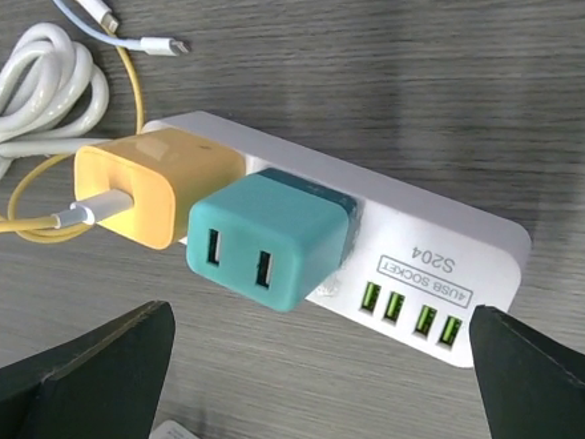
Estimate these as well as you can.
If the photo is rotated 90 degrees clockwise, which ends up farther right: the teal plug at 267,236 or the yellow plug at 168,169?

The yellow plug

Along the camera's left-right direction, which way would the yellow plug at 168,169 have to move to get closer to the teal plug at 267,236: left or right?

Right

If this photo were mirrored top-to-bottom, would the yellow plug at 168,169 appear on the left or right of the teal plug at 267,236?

Left

